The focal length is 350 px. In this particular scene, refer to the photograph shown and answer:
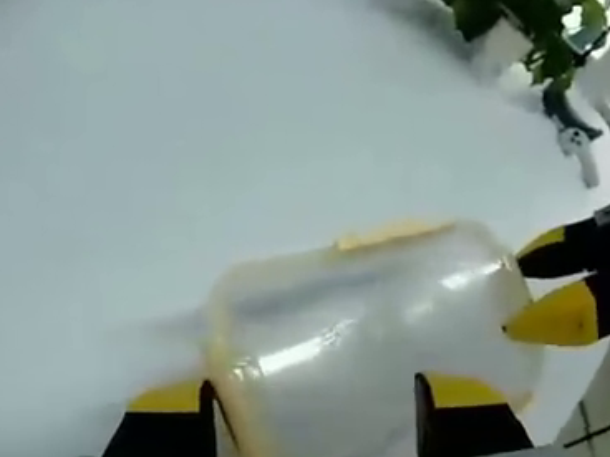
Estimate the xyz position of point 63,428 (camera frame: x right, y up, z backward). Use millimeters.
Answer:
(-119, -99, -121)

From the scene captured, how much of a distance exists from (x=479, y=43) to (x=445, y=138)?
28.3cm

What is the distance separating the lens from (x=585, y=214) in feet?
1.52

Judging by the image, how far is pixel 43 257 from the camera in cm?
15.5

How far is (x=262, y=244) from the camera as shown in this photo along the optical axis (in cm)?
21.4

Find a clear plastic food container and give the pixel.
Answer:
(350, 356)

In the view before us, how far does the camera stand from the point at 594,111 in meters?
1.06

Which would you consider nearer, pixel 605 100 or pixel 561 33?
pixel 561 33

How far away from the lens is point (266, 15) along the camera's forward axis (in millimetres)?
344

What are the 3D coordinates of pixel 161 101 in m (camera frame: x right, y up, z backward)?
(-0.107, 0.093, -0.234)

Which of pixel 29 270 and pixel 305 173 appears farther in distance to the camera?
pixel 305 173

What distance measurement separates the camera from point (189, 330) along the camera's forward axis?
0.17m

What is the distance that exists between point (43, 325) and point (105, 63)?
20.4 centimetres

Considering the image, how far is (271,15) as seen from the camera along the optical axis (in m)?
0.35

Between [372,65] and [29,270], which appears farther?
[372,65]

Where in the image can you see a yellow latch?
[393,232]

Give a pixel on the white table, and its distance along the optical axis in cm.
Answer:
(110,100), 21.6 cm

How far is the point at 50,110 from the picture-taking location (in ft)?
0.63

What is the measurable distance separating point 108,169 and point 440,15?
0.74 meters

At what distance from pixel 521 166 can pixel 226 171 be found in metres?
0.40
